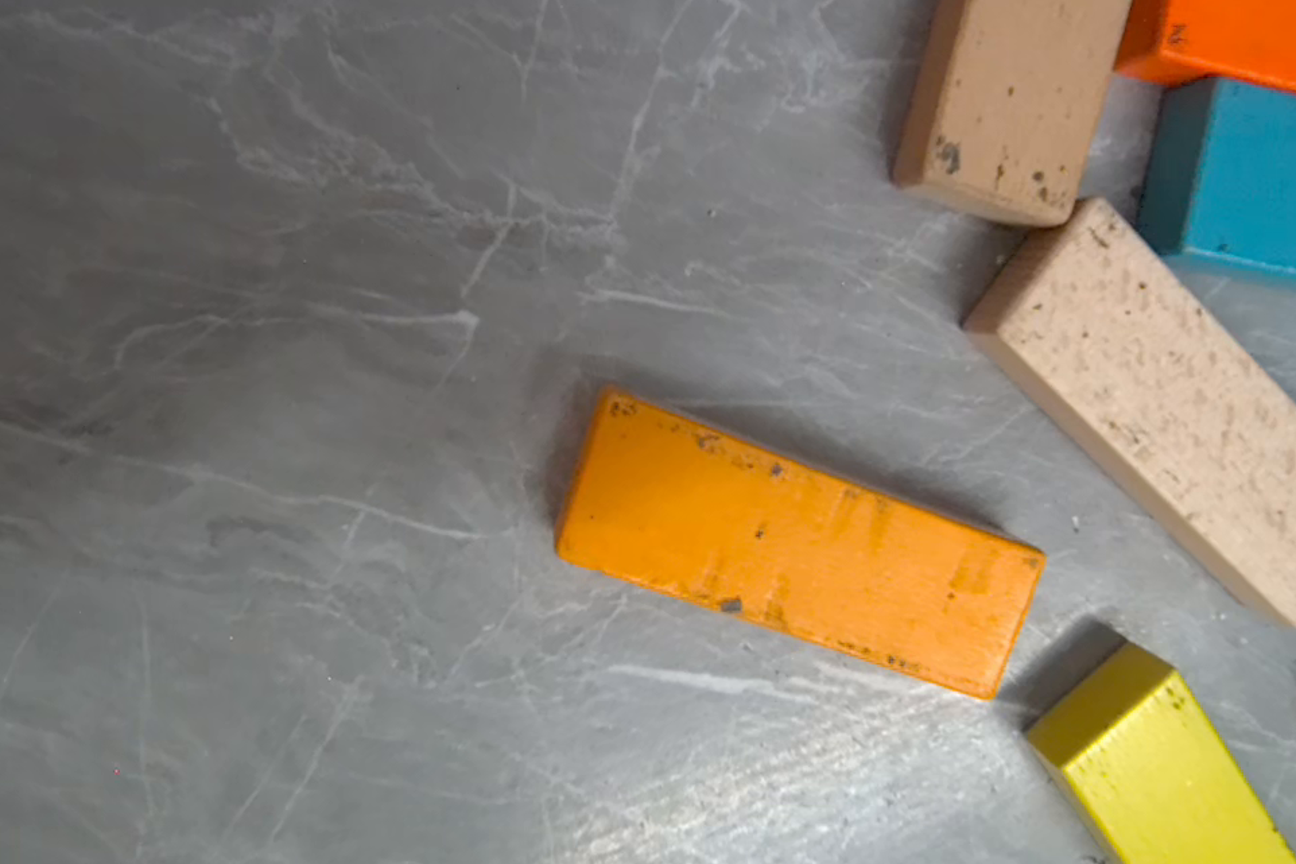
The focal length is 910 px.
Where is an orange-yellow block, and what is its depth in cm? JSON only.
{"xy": [795, 543], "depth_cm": 15.8}
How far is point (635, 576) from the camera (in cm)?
15.5
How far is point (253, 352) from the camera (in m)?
0.153
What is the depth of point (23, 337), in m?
0.148
